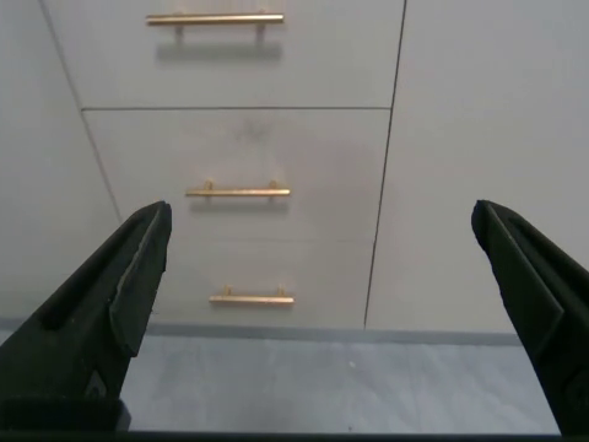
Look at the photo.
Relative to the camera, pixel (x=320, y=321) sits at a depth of 78 centimeters.
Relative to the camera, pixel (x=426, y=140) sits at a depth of 52 centimeters.
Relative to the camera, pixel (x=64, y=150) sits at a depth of 54 centimeters.
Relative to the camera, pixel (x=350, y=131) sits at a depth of 51 centimeters.
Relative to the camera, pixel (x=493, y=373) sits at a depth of 77 centimeters.
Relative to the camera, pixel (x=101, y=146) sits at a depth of 53 centimeters.
